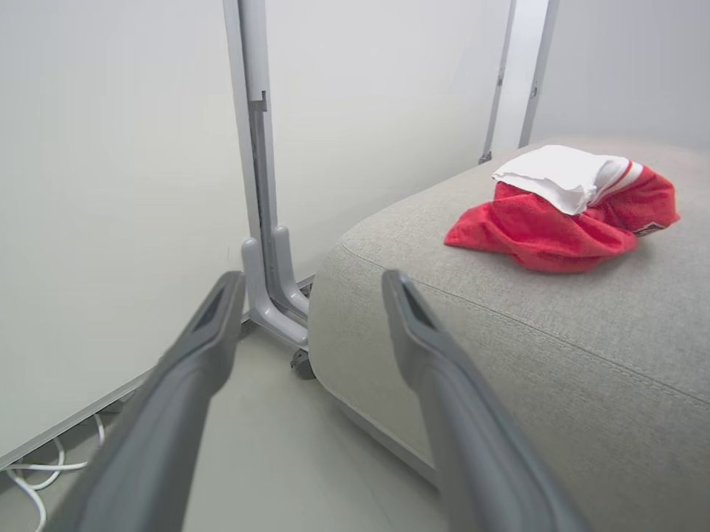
The distance from the camera to the pale wall panel @ (36, 184) is 39.7 centimeters.
The estimated depth of the large grey upholstered cushion seat @ (590, 369) from the camera is 30.4 centimeters.
The camera is separated from the grey metal post @ (258, 148) by 64.1 centimeters.
Of point (63, 233) and point (293, 488), the shallower in depth is point (63, 233).
In the comparison between point (350, 456) and point (169, 420), the closer to the camera is point (169, 420).
Between point (616, 383) and point (431, 103), the one more in the foreground is point (616, 383).
The distance between the lens and point (396, 199) is 107.9 centimeters.
Measured point to point, the grey metal post @ (258, 148) and point (350, 456) are 54.6 centimeters apart.
